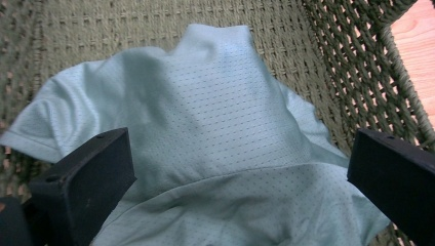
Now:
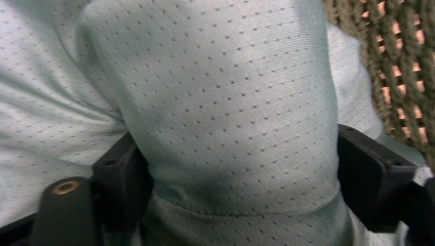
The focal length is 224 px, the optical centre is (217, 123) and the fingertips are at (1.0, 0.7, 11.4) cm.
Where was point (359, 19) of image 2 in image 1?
[334, 97]
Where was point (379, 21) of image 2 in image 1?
[344, 97]
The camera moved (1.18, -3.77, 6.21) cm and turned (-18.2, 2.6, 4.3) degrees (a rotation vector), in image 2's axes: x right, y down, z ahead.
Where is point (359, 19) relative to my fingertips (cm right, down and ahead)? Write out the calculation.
In image 1: (334, 97)
Lens distortion: small
Corrected for the turn = (334, 97) rotated by (18.2, -2.6, -4.3) degrees = (327, 12)
Parallax in x = 327 - 359 = -32 px
Pixels from centre = 327 - 217 = 110 px
Depth = (focal length · move right - pixels from centre · move ahead) / parallax = (224 · 1.18 - 110 · 6.21) / (-32) = (264.32 - 683.1) / (-32) = -418.78 / (-32) = 13.1 cm
Right of the camera = (x - centre x) · depth / focal length = (359 - 217) · 13.1 / 224 = 8.3 cm
Down from the camera = (y - centre y) · depth / focal length = (19 - 123) · 13.1 / 224 = -6.1 cm
Offset = (right, down, depth) - fingertips = (8.3, -6.1, 13.1) - (1.0, 0.7, 11.4) = (7.3, -6.8, 1.7) cm
Between the fingers? no
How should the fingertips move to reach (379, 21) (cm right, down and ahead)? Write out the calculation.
In image 1: (344, 97)
Lens distortion: small
Corrected for the turn = (344, 97) rotated by (18.2, -2.6, -4.3) degrees = (337, 11)
Parallax in x = 337 - 379 = -42 px
Pixels from centre = 337 - 217 = 120 px
Depth = (focal length · move right - pixels from centre · move ahead) / parallax = (224 · 1.18 - 120 · 6.21) / (-42) = (264.32 - 745.2) / (-42) = -480.88 / (-42) = 11.4 cm
Right of the camera = (x - centre x) · depth / focal length = (379 - 217) · 11.4 / 224 = 8.2 cm
Down from the camera = (y - centre y) · depth / focal length = (21 - 123) · 11.4 / 224 = -5.2 cm
Offset = (right, down, depth) - fingertips = (8.2, -5.2, 11.4) - (1.0, 0.7, 11.4) = (7.2, -5.9, 0.0) cm
Between the fingers? no
